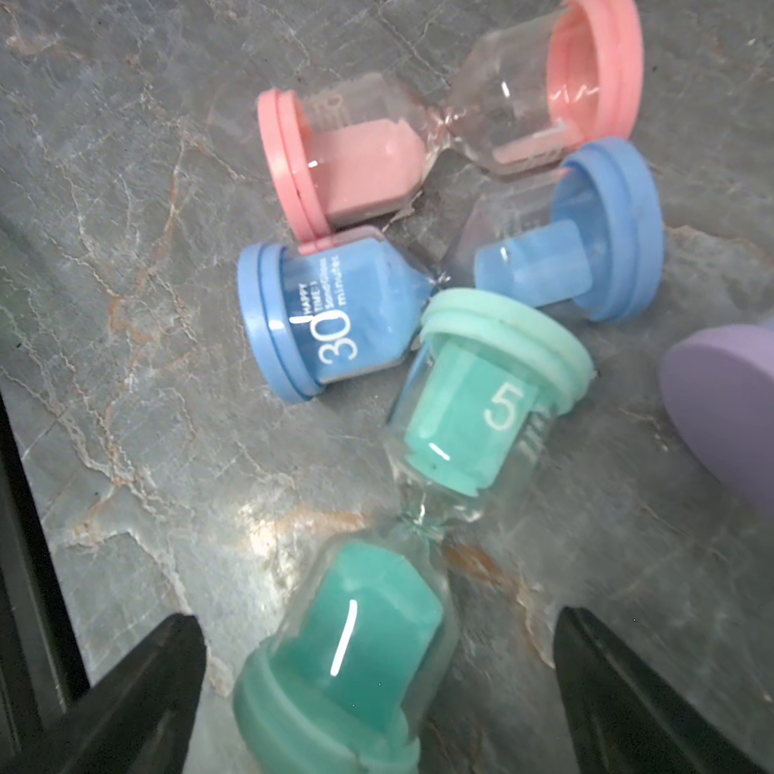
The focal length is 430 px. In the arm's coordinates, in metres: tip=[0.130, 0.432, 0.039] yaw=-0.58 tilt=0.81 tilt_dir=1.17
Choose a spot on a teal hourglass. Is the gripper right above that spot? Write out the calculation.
Teal hourglass: at (373, 636)
Where the gripper would land: (382, 632)
Gap right in the picture ≈ -0.002 m
Gap up in the picture ≈ -0.001 m
Picture right, in the arm's axes = (cos(yaw), sin(yaw)) = (cos(-0.58), sin(-0.58)) = (0.836, -0.548)
Picture up, in the arm's axes = (-sin(yaw), cos(yaw)) = (0.548, 0.836)
Move = gap right × picture right + gap up × picture up = -0.002 × (0.836, -0.548) + (-0.001) × (0.548, 0.836) = (-0.002, 0.000) m
New position = tip + move = (0.130, 0.432) + (-0.002, 0.000) = (0.128, 0.432) m
Length of the move = √((-0.002)² + 0.000²) = 0.002 m
Lined up (within 0.02 m)? 0.002 < 0.02, so yes
